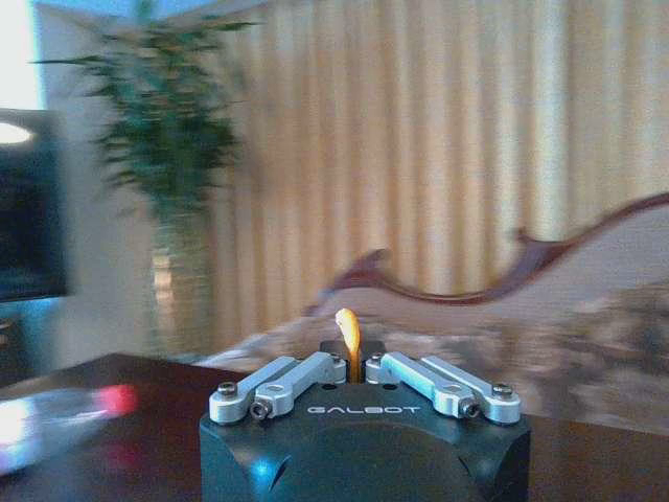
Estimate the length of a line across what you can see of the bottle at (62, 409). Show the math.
Physical span ≈ 5.9 cm
Opposite edges: (57, 389), (71, 445)
Span in the image = sqrt((71 - 57)^2 + (445 - 389)^2) = 58 px
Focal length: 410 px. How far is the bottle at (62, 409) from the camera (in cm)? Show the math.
Distance from the camera = focal length * physical span / span in the image = 410 * 5.9 / 58 = 41.7 cm
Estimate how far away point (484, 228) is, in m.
2.035
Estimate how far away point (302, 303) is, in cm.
252.7
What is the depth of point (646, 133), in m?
1.762
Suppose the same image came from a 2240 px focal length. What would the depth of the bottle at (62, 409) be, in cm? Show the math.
Distance from the camera = focal length * physical span / span in the image = 2240 * 5.9 / 58 = 227.9 cm
